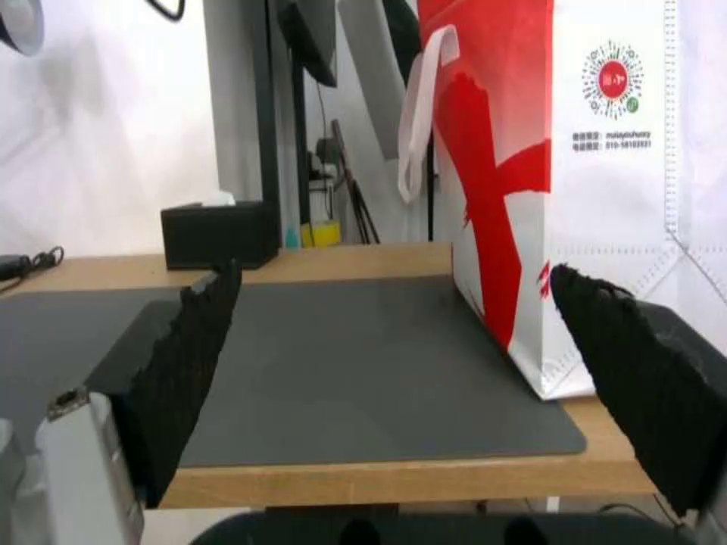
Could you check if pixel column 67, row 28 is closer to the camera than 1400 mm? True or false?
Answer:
true
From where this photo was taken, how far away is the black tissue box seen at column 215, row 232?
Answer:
Maybe 714 mm.
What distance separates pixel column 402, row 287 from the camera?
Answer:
Maybe 586 mm.
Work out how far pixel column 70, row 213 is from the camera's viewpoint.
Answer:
It's roughly 894 mm from the lens.
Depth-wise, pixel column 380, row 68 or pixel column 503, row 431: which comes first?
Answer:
pixel column 503, row 431
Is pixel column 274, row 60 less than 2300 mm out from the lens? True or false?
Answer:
true
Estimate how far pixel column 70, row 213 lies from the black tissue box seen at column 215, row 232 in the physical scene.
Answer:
I'd say 468 mm.
